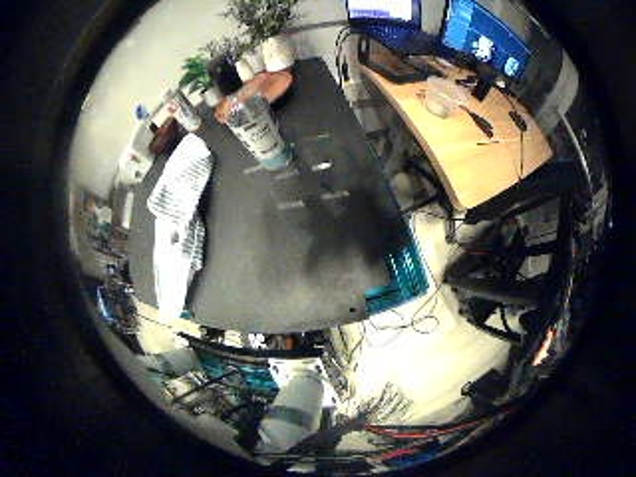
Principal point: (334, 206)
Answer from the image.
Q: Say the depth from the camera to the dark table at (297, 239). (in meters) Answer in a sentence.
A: The range from the camera to the dark table at (297, 239) is 0.238 meters.
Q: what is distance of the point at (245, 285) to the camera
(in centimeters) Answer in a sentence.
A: The point at (245, 285) sits 21.4 centimeters from the camera.
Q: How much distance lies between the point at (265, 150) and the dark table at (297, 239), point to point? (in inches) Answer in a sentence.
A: Taking depth into account, the point at (265, 150) and the dark table at (297, 239) are 6.2 inches apart.
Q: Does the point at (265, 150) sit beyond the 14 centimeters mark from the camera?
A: yes
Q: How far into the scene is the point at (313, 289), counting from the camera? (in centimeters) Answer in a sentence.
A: The camera sees the point at (313, 289) at a depth of 21.0 centimeters.
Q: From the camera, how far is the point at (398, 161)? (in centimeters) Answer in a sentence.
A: The camera sees the point at (398, 161) at a depth of 72.9 centimeters.
